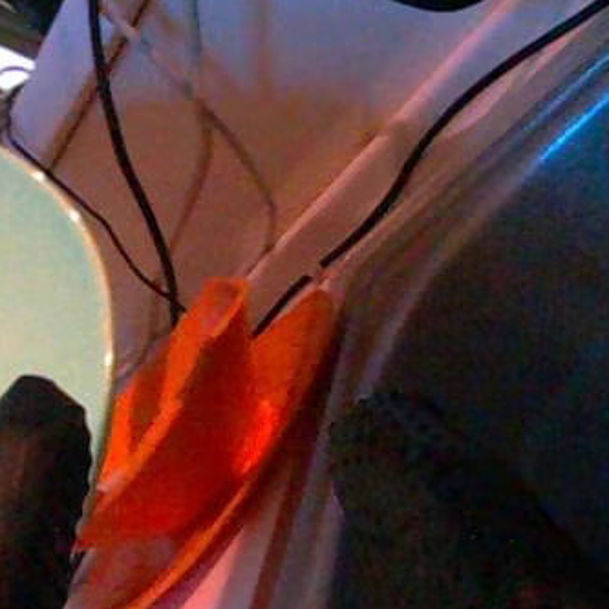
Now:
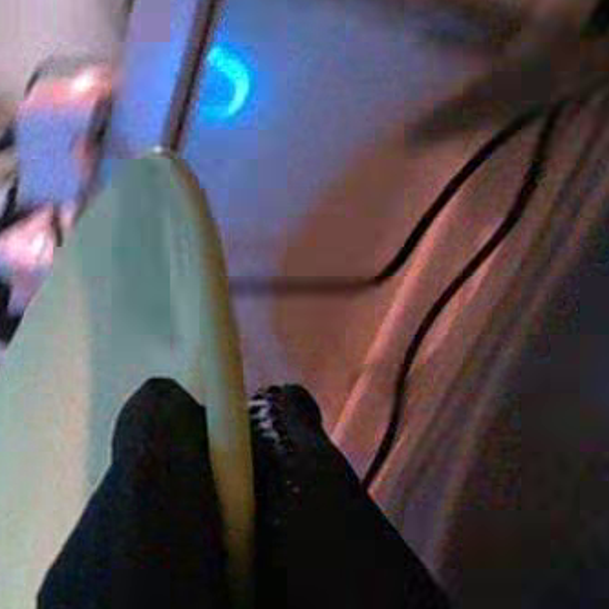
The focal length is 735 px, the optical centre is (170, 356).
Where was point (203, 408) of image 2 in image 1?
on the gripper
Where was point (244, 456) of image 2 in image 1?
on the gripper
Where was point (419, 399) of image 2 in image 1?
[423, 177]
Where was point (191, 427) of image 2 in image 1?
on the gripper
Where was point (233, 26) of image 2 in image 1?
out of view
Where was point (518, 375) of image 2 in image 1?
[550, 163]
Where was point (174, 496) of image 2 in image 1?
on the gripper
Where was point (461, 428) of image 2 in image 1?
[466, 207]
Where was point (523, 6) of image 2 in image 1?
out of view
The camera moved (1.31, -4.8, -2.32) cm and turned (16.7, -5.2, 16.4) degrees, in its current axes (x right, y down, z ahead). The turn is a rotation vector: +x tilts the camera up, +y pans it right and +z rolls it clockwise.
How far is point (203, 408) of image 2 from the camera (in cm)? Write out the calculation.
Same point in image 1: it moves with the camera, so can't triangulate
Estimated depth ≈ 8.2 cm
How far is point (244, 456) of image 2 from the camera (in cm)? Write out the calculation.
Same point in image 1: it moves with the camera, so can't triangulate
Estimated depth ≈ 7.5 cm
